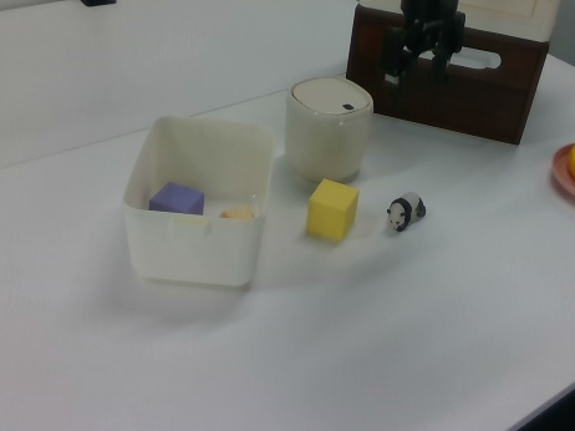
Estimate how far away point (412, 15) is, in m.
0.976
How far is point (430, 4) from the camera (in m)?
0.960
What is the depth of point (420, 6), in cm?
96.5
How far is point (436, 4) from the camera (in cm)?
96.0
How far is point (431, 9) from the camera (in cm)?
96.3
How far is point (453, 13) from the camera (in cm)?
97.9
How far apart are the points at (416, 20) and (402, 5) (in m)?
0.029
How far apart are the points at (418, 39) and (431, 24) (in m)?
0.027
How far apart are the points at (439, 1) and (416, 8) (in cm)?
3.1
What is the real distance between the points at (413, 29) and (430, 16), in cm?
2.7
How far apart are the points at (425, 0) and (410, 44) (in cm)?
6.7
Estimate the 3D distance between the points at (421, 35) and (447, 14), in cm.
4.5
